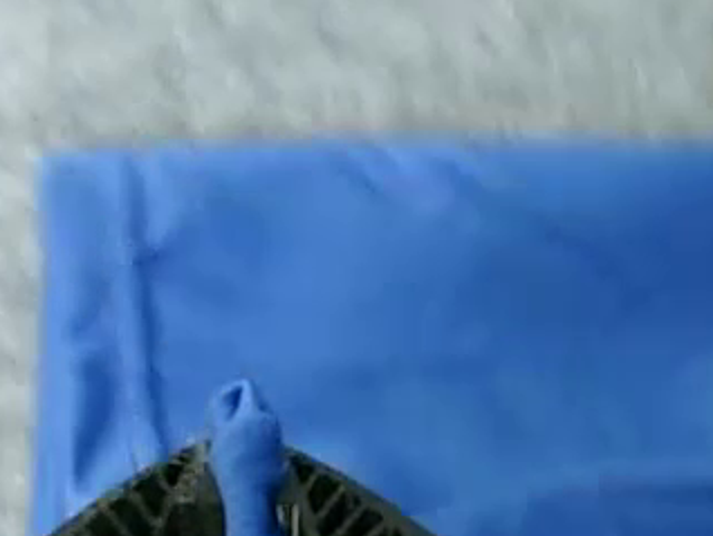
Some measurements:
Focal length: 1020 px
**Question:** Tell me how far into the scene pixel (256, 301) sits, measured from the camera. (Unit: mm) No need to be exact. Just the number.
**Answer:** 209

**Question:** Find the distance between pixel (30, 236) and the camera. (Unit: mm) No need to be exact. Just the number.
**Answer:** 203

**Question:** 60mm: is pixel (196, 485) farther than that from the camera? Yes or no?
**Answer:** yes

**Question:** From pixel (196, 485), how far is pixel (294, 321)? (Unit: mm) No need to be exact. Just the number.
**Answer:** 91

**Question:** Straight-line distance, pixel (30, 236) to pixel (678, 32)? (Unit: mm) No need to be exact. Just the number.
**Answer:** 137

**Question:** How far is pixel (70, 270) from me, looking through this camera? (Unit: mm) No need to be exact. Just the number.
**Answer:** 204

